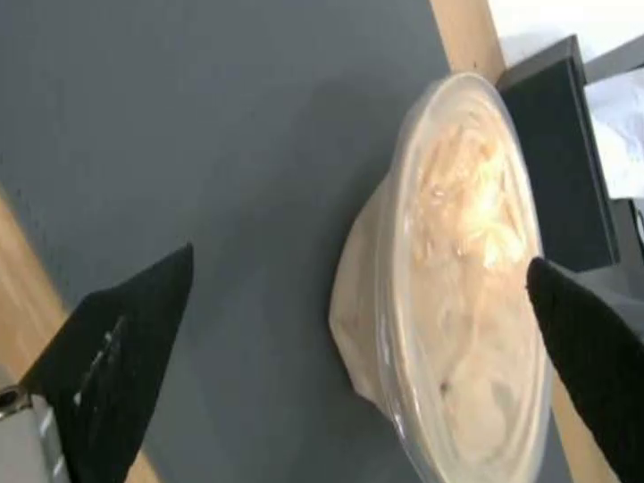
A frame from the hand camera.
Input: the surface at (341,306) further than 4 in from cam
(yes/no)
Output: yes
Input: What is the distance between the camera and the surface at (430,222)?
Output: roughly 10.9 in
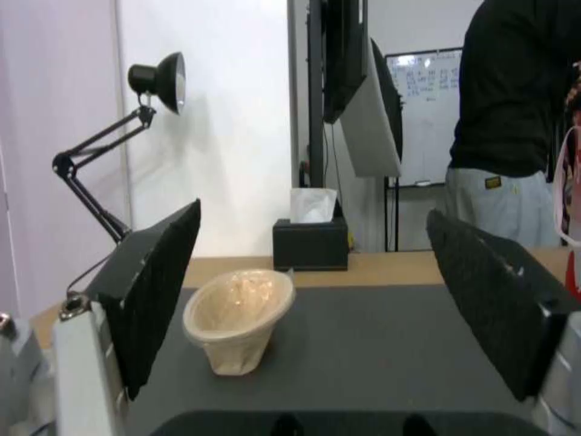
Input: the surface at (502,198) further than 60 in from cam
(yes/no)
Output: no
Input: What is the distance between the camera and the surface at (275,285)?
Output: roughly 20.1 in
